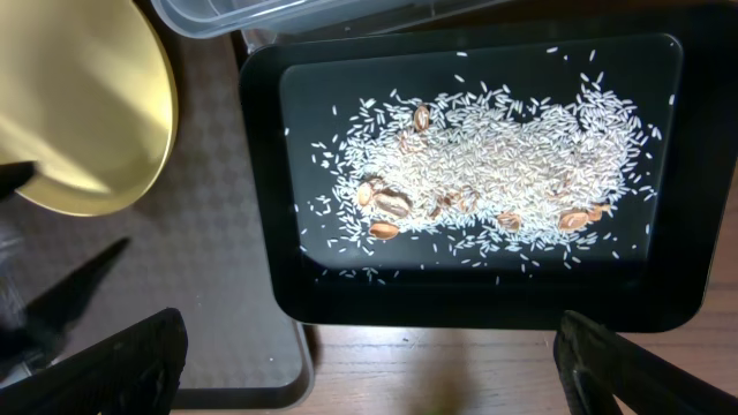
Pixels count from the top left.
Horizontally, the black tray at pixel (639, 293) is offset from the gripper to the right.
To grasp the yellow plate at pixel (88, 92), the jaws have to slide left.
In gripper coordinates, the vertical delta from the gripper's pointing axis to the yellow plate at pixel (88, 92) is 1.3 inches up.
